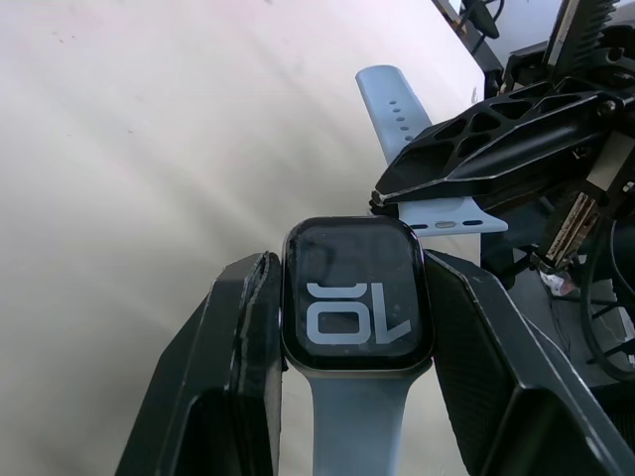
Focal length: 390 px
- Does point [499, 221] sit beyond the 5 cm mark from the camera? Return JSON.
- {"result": true}
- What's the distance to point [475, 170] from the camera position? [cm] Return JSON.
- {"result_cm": 10.2}
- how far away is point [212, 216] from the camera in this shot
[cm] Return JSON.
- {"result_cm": 16.2}
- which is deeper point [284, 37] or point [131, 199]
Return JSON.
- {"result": "point [284, 37]"}
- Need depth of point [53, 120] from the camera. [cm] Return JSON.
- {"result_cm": 13.7}
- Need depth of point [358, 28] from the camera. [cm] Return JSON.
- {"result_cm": 32.0}
